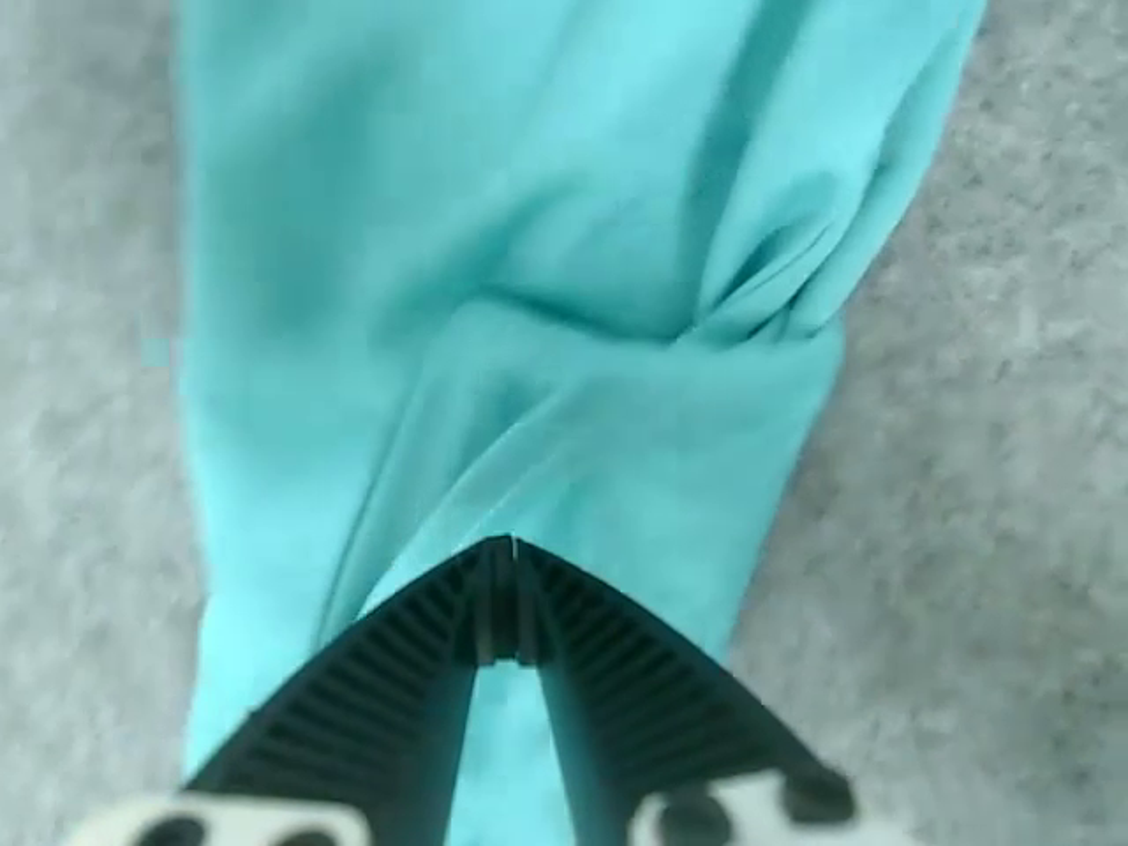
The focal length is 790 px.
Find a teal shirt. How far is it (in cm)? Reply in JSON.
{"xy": [526, 256], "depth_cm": 14.5}
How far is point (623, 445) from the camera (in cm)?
14.9
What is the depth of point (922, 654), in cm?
17.1
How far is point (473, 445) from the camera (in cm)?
15.2
